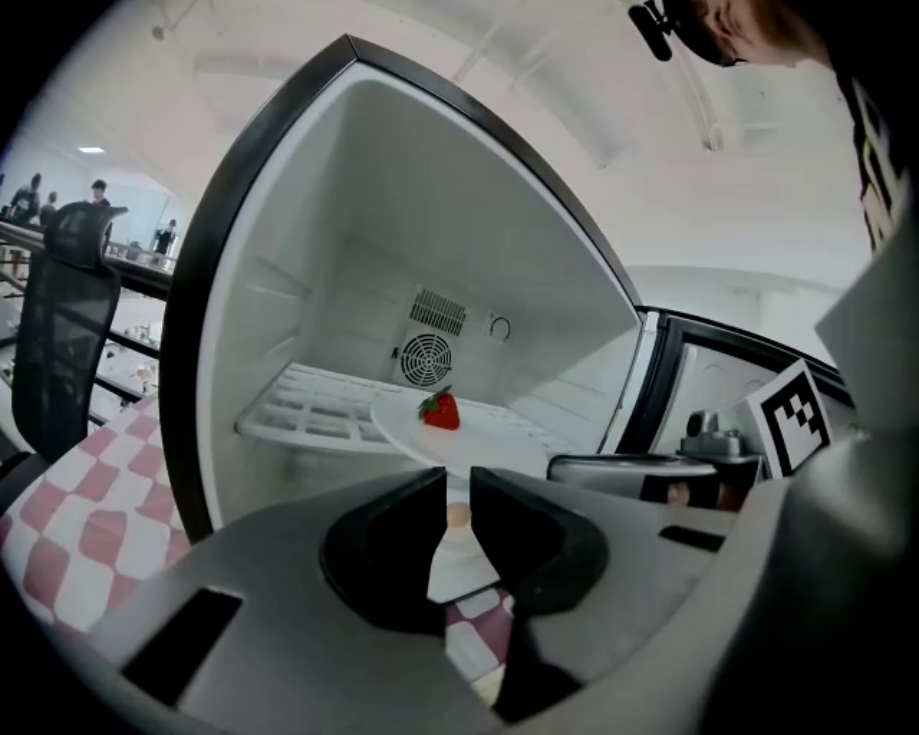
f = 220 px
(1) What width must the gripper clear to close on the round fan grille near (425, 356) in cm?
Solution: 7.5 cm.
